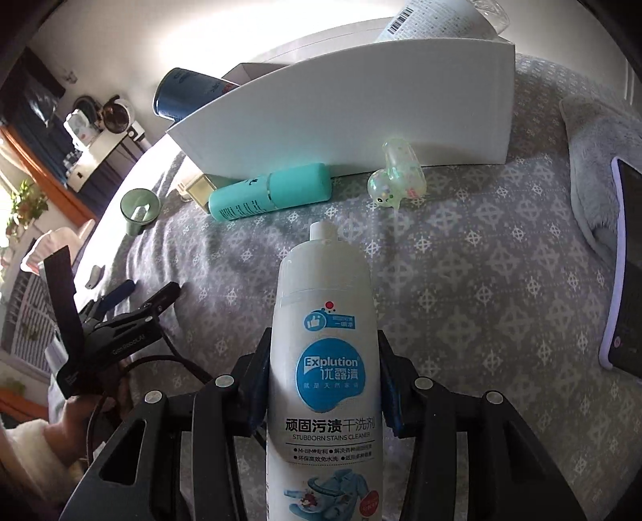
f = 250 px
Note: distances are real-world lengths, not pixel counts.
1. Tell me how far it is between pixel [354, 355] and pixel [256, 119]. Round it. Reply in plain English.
I'd say 18 centimetres.
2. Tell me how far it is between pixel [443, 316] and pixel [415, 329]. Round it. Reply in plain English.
I'd say 2 centimetres.
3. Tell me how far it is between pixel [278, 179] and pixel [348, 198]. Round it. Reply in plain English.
I'd say 6 centimetres.
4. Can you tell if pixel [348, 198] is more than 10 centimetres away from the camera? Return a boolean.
True
